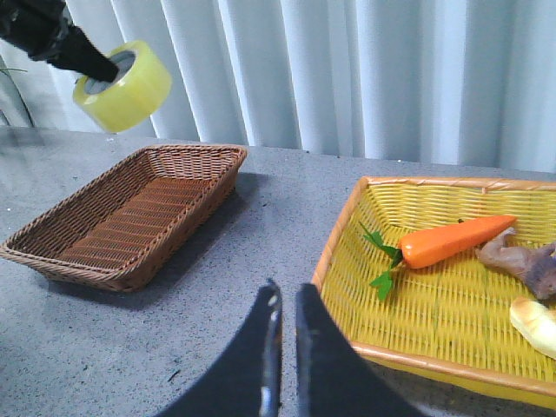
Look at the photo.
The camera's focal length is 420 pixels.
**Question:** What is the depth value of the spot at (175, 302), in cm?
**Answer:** About 52.7cm.

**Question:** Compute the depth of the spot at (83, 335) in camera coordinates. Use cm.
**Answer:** The spot at (83, 335) sits about 50.7cm away.

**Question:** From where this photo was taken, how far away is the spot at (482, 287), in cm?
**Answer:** The depth is 45.5cm.

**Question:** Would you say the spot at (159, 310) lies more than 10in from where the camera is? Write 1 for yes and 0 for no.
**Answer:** 1

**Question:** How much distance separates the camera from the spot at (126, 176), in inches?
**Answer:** Estimated at 30.5in.

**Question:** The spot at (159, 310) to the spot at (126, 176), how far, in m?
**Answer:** Somewhere around 0.337m.

